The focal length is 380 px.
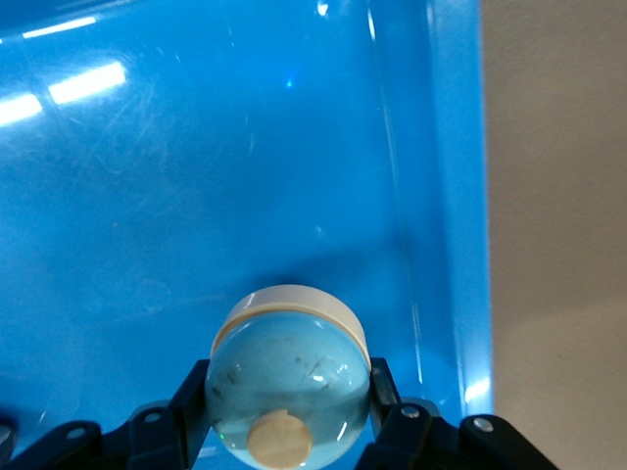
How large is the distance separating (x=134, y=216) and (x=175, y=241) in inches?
0.74

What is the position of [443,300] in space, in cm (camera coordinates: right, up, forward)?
(4.9, -2.4, 14.5)

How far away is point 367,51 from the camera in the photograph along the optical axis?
5.10 inches

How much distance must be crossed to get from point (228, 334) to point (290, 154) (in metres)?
0.07

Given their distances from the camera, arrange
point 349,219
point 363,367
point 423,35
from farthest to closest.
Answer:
point 349,219 → point 363,367 → point 423,35

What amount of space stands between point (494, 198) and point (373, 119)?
0.06 meters

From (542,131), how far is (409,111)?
0.195 feet

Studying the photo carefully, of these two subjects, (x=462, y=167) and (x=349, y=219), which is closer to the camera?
(x=462, y=167)

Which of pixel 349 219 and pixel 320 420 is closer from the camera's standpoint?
pixel 320 420

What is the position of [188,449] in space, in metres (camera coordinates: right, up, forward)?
(-0.040, -0.067, 0.119)

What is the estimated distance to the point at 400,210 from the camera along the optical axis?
152mm

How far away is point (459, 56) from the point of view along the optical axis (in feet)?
0.34

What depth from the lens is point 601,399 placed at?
0.673ft

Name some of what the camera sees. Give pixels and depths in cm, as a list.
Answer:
- blue bell [291, 377]: 11.4 cm

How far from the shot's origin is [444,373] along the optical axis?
0.16 metres

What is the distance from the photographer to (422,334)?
17.2cm

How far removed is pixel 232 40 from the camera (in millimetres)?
128

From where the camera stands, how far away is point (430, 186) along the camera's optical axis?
0.13m
